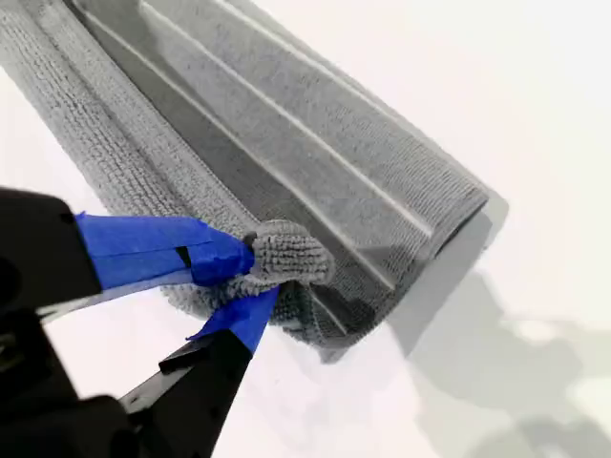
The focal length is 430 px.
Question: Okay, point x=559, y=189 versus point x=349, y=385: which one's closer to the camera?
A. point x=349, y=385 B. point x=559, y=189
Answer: B. point x=559, y=189

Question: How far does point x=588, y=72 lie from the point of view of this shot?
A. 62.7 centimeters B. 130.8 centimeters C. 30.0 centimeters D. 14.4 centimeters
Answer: D. 14.4 centimeters

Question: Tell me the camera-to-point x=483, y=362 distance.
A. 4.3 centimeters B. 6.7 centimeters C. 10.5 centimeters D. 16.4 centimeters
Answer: D. 16.4 centimeters

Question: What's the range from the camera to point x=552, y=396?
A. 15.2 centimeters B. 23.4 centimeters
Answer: A. 15.2 centimeters

